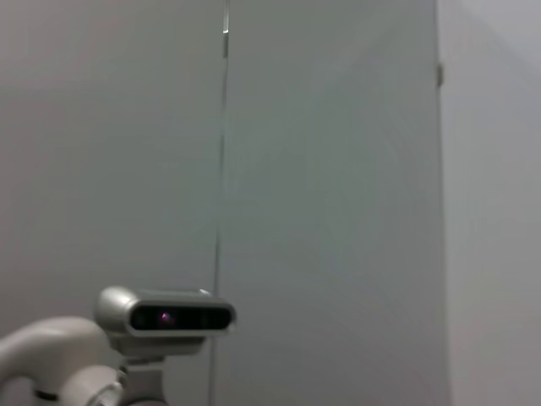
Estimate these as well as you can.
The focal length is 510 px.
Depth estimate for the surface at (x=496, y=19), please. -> about 0.760m
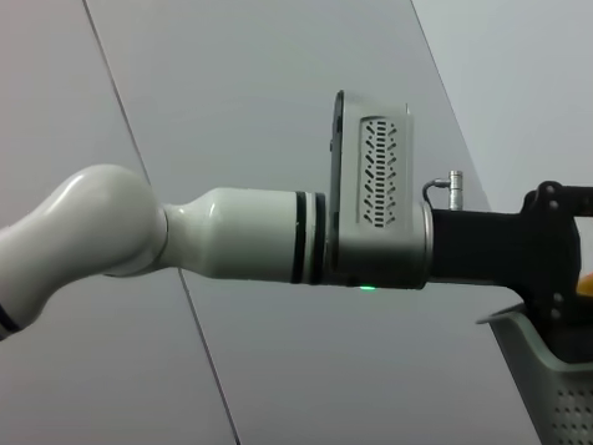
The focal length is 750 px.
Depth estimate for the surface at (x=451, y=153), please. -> about 0.862m
